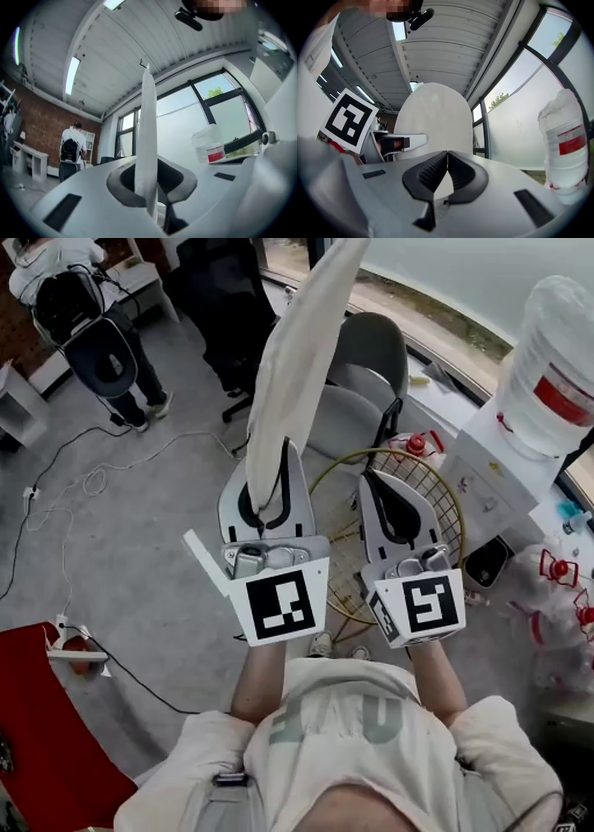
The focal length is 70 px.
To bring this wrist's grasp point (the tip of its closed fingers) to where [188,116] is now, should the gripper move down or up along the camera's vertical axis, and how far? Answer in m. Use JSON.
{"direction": "up", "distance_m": 0.091}

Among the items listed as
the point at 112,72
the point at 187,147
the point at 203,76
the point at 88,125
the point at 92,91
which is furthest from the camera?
the point at 88,125

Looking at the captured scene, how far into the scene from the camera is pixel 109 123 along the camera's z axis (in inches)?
90.13

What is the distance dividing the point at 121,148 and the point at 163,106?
1.770 m

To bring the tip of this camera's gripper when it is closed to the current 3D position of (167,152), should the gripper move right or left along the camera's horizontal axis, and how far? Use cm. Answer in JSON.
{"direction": "right", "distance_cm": 32.6}

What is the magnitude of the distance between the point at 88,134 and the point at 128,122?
1.626 m

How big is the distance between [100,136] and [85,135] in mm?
613

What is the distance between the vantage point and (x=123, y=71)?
135.1 centimetres

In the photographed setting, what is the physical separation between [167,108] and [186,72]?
33.36 inches

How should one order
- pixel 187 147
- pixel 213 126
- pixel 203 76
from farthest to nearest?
1. pixel 203 76
2. pixel 187 147
3. pixel 213 126

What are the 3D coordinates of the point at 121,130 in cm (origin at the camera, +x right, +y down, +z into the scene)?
(-87.5, 38.0, 216.1)

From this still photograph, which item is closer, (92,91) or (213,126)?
(213,126)

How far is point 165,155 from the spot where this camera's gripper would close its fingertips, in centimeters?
123.4

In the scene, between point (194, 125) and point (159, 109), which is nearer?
point (194, 125)

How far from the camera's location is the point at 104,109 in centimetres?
249.2

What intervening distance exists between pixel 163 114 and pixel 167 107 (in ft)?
0.561

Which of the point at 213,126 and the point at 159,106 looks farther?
the point at 159,106

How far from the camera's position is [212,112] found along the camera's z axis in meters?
0.874

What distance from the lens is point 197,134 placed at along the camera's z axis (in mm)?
448

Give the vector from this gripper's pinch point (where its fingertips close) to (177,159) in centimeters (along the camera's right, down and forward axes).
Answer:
(46.6, 60.4, 89.9)

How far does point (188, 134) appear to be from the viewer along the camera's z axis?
1031 mm

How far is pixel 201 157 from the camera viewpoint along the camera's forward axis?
0.387m

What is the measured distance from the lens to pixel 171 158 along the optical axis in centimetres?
107.3

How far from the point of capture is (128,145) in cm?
189.1

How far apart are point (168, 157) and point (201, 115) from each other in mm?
911

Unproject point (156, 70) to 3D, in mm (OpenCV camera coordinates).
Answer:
(191, -1085, 1375)

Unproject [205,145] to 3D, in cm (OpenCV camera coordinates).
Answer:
(38.7, 18.0, 38.0)
